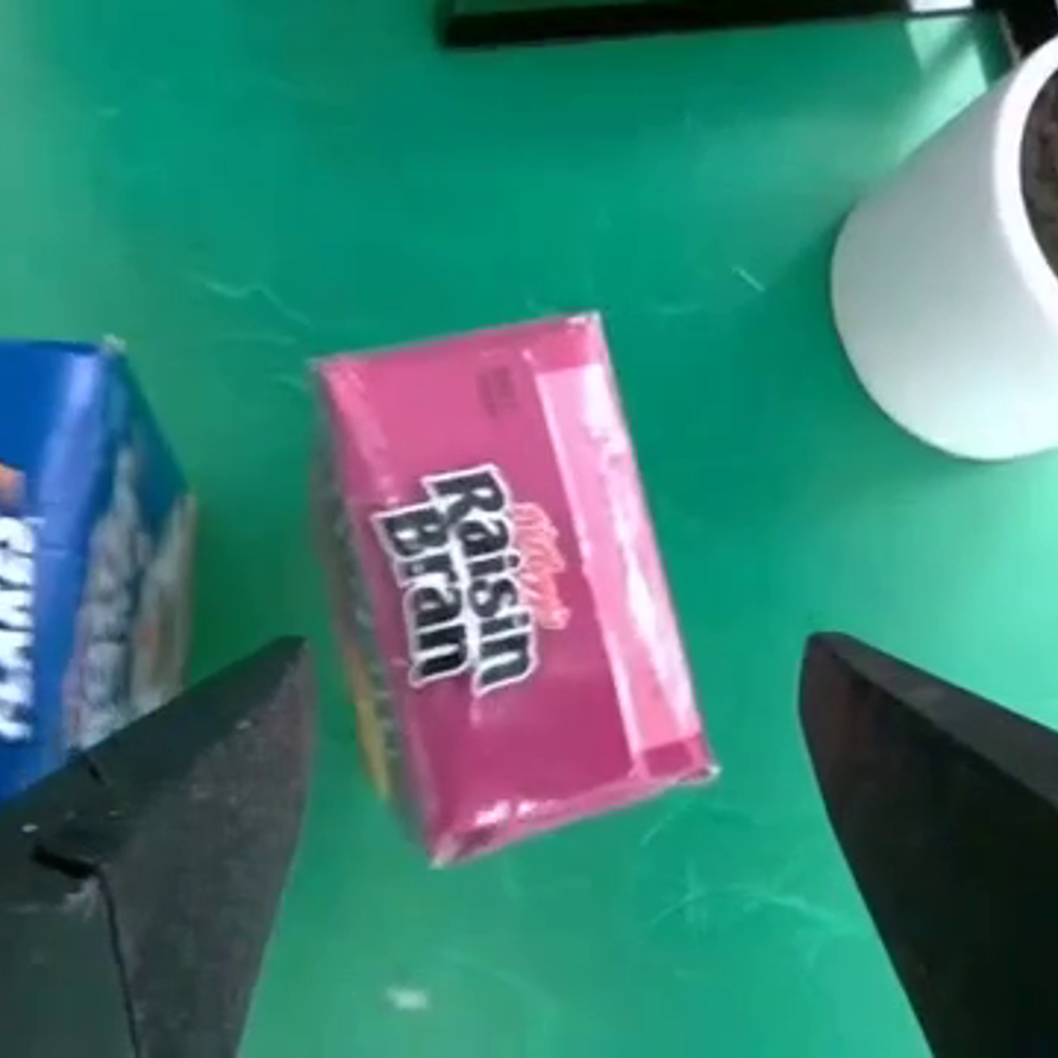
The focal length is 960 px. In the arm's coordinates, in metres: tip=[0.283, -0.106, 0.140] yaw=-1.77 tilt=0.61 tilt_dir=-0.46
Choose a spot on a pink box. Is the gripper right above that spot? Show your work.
Pink box: at (504, 583)
Where the gripper would land: (546, 697)
Error right in the image ≈ -0.005 m
Error up in the image ≈ 0.015 m
Image right, in the arm's axes = (cos(yaw), sin(yaw)) = (cos(-1.77), sin(-1.77)) = (-0.198, -0.980)
Image up, in the arm's axes = (-sin(yaw), cos(yaw)) = (0.980, -0.198)
Move = error right × image right + error up × image up = -0.005 × (-0.198, -0.980) + 0.015 × (0.980, -0.198) = (0.016, 0.002) m
New position = tip + move = (0.283, -0.106) + (0.016, 0.002) = (0.299, -0.104) m
Distance to move = √(0.016² + 0.002²) = 0.016 m
Lined up (within 0.02 m)? 0.016 < 0.02, so yes
